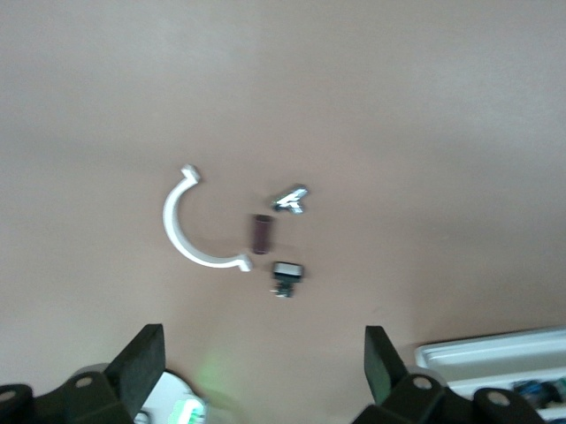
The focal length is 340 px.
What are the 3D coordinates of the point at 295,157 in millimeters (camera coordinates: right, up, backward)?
(15, 90, -532)

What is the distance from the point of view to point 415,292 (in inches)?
23.68

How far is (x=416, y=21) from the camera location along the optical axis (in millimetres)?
454

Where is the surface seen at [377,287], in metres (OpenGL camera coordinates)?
(0.161, -0.126, -0.602)

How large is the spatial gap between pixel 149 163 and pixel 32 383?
0.601 m

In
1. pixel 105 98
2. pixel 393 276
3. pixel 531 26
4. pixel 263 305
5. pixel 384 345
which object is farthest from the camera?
pixel 263 305

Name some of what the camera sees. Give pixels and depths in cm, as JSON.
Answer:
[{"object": "cabinet", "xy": [486, 358], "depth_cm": 61.2}]

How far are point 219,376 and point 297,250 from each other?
0.336 meters

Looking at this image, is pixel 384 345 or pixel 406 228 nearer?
pixel 384 345

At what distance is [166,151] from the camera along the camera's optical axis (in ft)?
1.781

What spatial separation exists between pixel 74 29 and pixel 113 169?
205mm

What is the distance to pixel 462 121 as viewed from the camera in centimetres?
49.4

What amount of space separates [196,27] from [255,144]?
180 mm

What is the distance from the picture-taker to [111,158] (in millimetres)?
553

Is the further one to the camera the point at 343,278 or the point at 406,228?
the point at 343,278

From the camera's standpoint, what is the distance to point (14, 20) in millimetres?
490

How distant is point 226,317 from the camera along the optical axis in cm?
64.9

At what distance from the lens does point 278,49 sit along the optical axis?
0.478m
